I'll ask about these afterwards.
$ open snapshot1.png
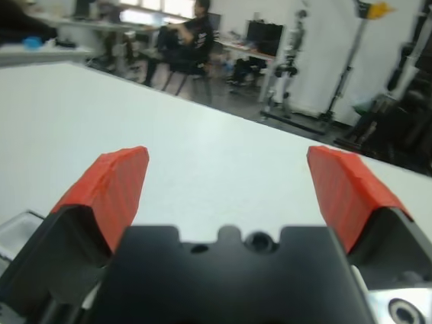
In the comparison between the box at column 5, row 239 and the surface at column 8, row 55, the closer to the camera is the box at column 5, row 239.
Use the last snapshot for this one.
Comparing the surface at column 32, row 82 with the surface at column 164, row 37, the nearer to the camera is the surface at column 32, row 82.
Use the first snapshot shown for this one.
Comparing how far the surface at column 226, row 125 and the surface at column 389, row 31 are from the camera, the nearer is the surface at column 226, row 125.
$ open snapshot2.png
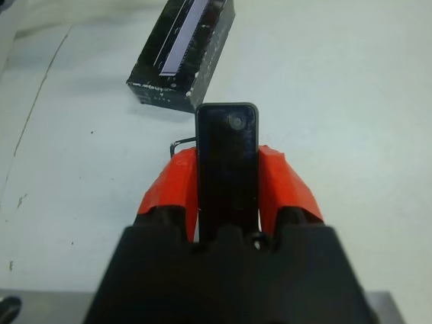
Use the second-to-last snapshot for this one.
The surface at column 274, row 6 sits 119.8 inches from the camera.
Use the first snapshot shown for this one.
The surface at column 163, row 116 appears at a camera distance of 21.9 inches.
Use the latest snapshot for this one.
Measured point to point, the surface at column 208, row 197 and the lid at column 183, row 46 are 5.0 inches apart.
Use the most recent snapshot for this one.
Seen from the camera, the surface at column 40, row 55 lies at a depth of 9.6 inches.
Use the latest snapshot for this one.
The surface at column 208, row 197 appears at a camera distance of 4.4 inches.
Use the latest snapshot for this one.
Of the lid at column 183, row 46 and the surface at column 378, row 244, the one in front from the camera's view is the surface at column 378, row 244.
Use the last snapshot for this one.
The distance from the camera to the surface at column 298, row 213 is 2.7 inches.
